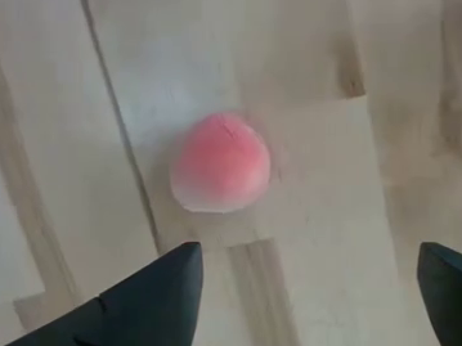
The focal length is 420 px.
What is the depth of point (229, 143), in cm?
14.5
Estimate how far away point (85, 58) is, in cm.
14.0
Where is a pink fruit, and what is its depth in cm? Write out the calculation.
Position in the image: (220, 162)
Edge pixels: (171, 162), (270, 162)
Span in the image = 270 - 171 = 99 px
Actual span ≈ 3.5 cm
Depth = focal length × actual span / span in the image = 420 × 3.5 / 99 = 14.8 cm
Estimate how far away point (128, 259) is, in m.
0.158
